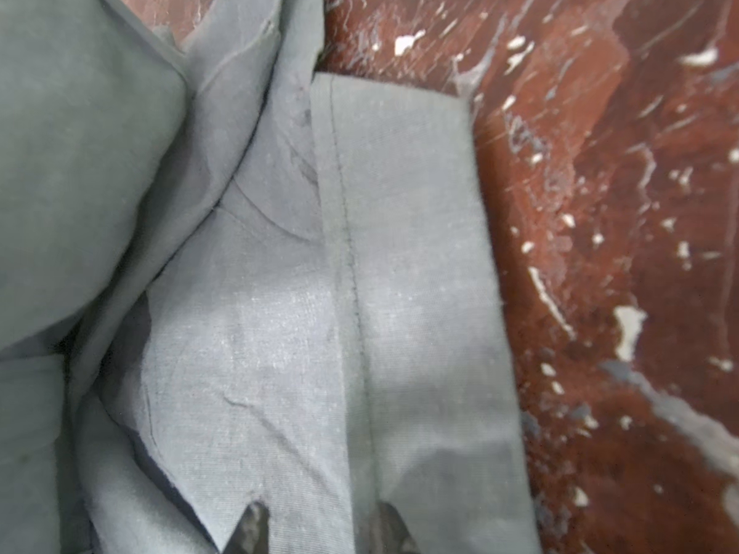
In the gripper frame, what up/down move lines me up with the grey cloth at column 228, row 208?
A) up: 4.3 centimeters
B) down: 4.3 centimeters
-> A
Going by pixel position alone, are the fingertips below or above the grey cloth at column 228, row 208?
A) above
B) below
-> B
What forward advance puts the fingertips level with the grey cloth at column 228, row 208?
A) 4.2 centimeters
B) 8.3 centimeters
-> B
